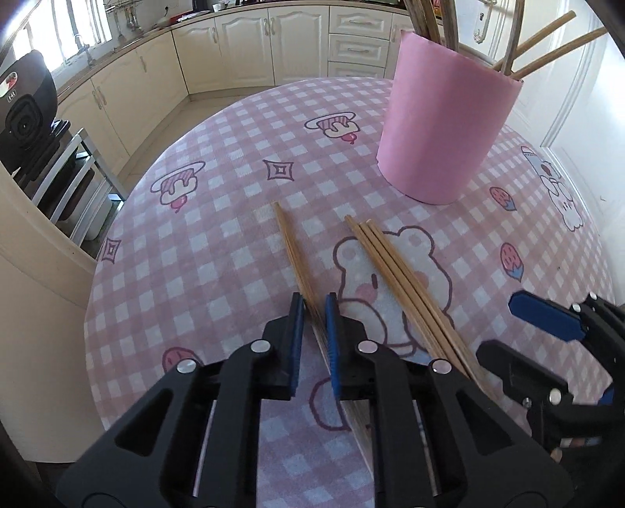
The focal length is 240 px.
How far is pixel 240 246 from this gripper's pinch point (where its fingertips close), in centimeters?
5.6

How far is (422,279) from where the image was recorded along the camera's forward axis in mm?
131

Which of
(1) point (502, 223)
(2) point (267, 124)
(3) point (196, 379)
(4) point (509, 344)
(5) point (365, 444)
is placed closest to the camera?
(3) point (196, 379)

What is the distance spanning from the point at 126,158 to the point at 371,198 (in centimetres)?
166.7

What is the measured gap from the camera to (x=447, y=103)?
9.6 centimetres

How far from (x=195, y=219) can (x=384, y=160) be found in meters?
0.142

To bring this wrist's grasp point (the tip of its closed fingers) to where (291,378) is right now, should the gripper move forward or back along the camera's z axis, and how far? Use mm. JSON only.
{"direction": "back", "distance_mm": 62}

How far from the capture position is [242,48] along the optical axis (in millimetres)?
1259

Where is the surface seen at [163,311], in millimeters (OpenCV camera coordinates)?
(-91, 42, 120)

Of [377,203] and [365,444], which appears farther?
[377,203]

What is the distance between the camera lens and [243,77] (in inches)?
58.60

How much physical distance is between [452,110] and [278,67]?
179.7cm

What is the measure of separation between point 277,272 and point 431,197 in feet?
0.384

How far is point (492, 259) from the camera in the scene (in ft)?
0.449

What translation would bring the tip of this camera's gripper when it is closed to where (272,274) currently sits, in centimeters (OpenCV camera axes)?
(-2.3, -1.6, 0.3)

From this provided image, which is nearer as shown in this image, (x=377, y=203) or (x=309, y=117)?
(x=377, y=203)

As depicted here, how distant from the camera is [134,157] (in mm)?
1215

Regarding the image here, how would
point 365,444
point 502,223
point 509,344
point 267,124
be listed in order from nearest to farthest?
point 365,444 → point 509,344 → point 502,223 → point 267,124

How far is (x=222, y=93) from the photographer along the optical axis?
1609 millimetres

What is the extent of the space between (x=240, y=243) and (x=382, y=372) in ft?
0.364

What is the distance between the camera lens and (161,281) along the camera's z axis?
13.0 centimetres

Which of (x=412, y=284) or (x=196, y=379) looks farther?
(x=412, y=284)

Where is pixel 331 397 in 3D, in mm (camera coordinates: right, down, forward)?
(8, 77, 100)

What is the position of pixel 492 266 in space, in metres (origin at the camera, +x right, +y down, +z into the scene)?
(0.124, 0.018, 0.134)

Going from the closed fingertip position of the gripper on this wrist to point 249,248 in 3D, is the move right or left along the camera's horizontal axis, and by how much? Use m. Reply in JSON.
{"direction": "left", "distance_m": 0.039}

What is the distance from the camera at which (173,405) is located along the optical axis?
47 millimetres

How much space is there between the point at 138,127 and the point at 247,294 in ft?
5.700
